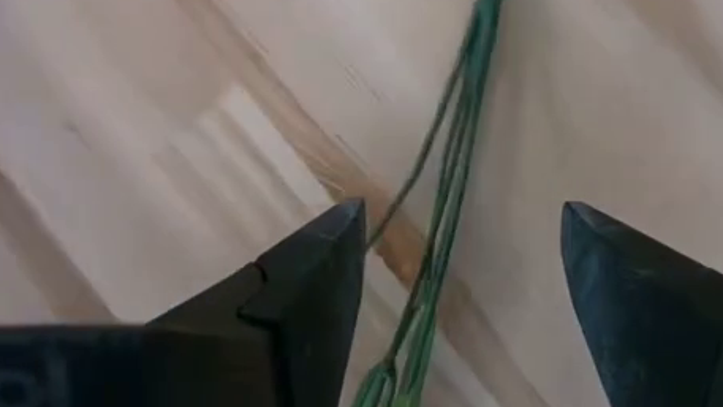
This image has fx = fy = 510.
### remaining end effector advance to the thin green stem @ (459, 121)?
4.4 cm

